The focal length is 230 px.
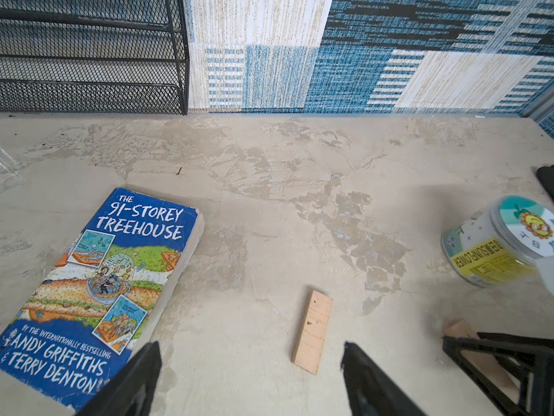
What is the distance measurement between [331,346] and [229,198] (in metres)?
0.218

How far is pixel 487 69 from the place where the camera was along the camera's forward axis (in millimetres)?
518

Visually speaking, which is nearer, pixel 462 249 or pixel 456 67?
pixel 462 249

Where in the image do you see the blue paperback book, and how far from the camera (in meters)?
(94,287), 0.228 meters

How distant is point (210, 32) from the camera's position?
1.162 feet

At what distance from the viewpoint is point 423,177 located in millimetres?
437

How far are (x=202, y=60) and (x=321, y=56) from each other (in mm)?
213

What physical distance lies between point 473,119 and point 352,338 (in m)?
0.546

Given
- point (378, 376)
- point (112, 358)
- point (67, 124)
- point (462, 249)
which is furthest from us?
point (67, 124)

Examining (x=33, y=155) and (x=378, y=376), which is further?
(x=33, y=155)

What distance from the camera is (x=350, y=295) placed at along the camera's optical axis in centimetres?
30.7

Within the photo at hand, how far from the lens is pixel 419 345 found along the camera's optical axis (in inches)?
11.48

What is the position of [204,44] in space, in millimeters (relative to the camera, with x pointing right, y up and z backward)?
(-120, 252, -365)

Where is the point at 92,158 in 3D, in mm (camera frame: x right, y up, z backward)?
(-293, 73, -337)

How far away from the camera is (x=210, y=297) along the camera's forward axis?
0.893 feet

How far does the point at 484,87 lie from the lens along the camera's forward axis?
21.79 inches

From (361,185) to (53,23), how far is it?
512mm

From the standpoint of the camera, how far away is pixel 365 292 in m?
0.312
